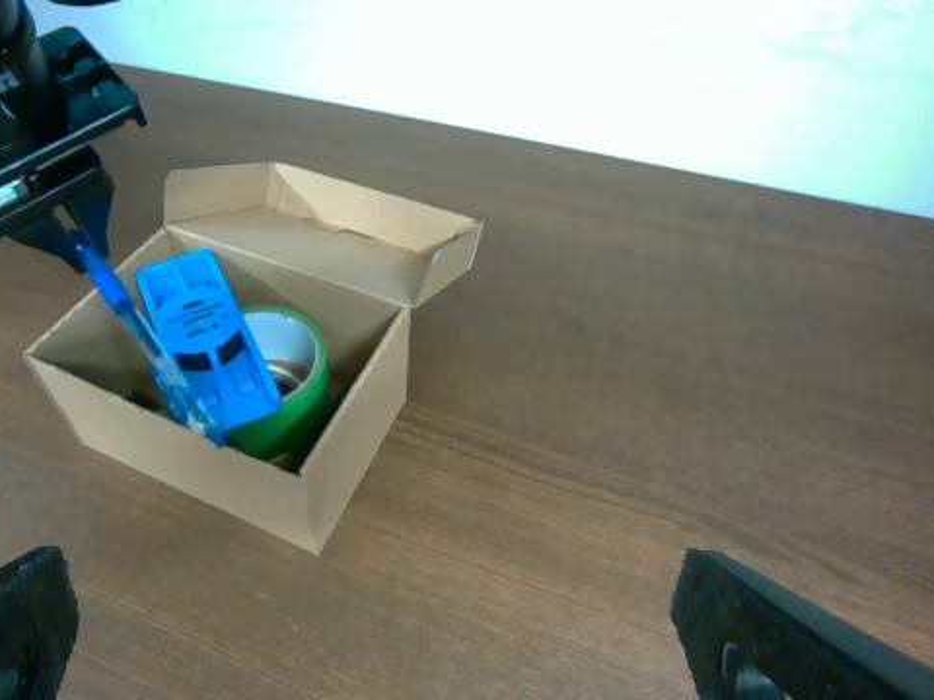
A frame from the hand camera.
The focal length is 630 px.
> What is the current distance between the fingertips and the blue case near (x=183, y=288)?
0.353m
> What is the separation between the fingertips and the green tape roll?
0.303m
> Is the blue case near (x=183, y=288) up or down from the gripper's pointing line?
down
